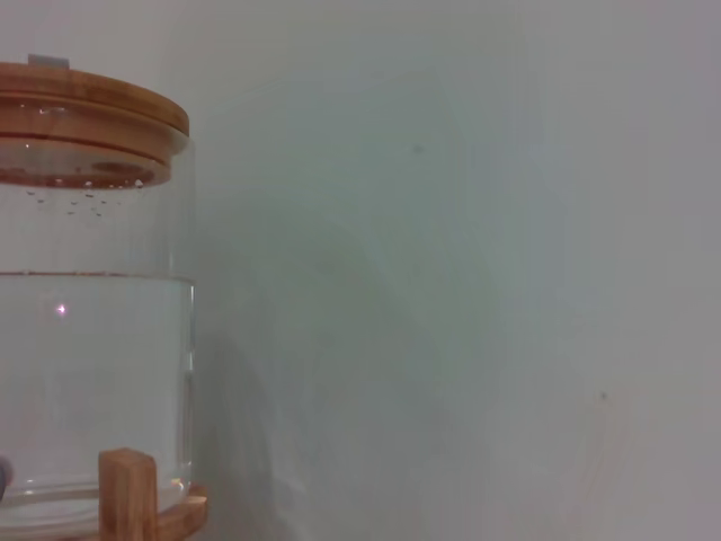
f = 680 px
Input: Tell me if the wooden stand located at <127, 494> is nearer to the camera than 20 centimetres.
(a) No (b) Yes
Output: a
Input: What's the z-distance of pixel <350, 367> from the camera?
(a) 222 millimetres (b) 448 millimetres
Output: b
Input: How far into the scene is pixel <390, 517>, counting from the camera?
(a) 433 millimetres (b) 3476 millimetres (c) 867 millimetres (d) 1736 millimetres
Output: a
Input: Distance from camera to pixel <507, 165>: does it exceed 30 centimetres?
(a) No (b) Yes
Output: b
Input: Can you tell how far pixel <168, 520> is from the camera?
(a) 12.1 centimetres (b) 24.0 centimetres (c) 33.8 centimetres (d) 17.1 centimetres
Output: c
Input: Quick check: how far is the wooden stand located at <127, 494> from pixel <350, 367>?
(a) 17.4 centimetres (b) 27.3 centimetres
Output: a
